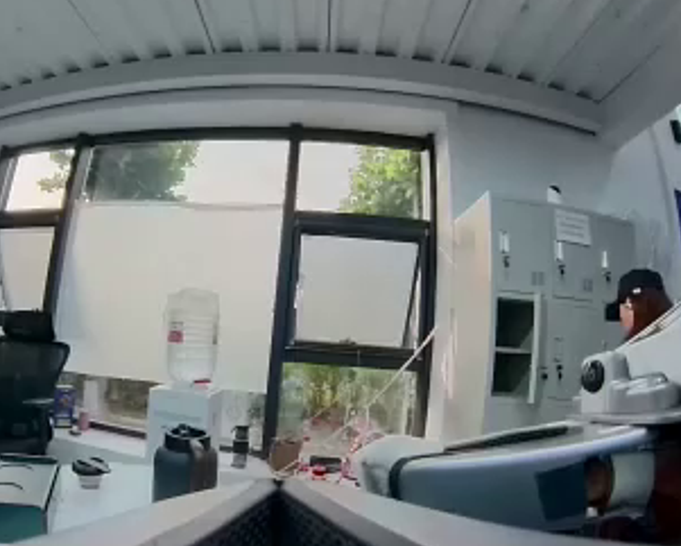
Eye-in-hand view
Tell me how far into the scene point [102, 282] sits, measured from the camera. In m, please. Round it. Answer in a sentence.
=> Point [102, 282] has a depth from the camera of 2.0 m.
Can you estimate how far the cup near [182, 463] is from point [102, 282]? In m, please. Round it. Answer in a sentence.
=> Measured in 3D, the distance from point [102, 282] to the cup near [182, 463] is 2.0 m.
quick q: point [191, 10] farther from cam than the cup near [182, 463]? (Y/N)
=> Y
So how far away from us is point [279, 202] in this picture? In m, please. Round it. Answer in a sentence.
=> The distance from the camera to point [279, 202] is 2.2 m.
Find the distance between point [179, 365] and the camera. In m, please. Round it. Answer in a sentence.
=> The depth of point [179, 365] is 1.4 m.
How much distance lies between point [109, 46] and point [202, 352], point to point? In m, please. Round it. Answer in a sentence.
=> The real-world distance between point [109, 46] and point [202, 352] is approximately 2.0 m.
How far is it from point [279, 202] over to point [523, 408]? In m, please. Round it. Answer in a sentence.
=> distance from point [279, 202] to point [523, 408] is roughly 1.8 m
